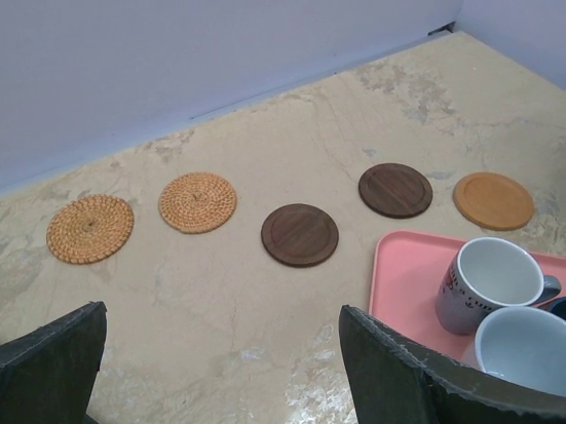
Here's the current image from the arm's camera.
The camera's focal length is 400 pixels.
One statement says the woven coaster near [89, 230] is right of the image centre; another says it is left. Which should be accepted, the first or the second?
The second.
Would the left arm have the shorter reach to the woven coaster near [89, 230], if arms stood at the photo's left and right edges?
Yes.
